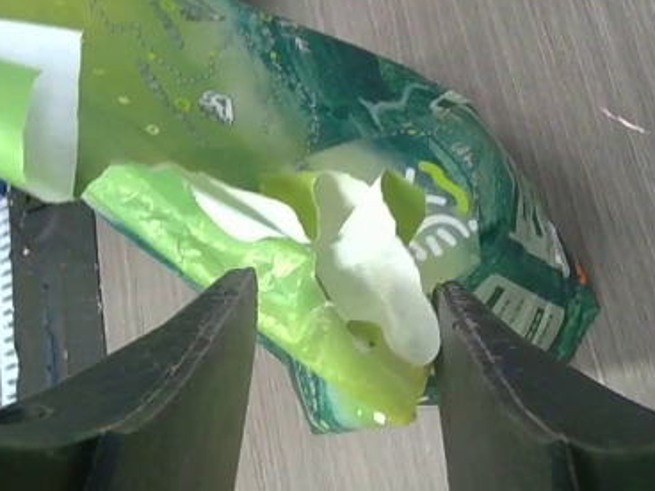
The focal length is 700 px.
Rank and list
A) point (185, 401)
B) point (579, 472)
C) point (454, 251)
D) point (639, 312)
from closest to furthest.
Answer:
point (579, 472)
point (185, 401)
point (454, 251)
point (639, 312)

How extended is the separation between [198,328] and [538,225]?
0.210 m

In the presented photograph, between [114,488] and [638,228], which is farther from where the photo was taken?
[638,228]

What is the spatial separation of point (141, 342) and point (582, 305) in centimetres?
25.0

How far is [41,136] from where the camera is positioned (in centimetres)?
16.0

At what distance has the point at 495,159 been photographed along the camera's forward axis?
255 millimetres

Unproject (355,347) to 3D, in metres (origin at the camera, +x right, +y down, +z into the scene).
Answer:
(0.007, 0.025, 0.170)

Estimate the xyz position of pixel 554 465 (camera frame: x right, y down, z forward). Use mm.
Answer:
(20, 20, 63)

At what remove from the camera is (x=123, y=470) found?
0.230ft

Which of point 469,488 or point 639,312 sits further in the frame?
point 639,312

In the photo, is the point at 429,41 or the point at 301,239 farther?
the point at 429,41

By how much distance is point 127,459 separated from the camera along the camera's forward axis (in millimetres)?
71

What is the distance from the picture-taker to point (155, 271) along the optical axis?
19.05 inches

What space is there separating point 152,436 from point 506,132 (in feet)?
0.985

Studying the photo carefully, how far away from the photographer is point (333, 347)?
17.0cm

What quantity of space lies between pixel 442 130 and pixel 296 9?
0.220 metres

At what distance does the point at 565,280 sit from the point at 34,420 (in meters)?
0.263

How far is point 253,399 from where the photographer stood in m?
0.425

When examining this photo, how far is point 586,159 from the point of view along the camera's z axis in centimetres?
32.3

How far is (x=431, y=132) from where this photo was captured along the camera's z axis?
247mm

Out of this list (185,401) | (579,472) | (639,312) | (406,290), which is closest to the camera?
(579,472)

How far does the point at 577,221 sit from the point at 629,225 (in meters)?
0.024

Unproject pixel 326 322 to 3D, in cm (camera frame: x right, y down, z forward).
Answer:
(0.0, 1.9, 17.0)
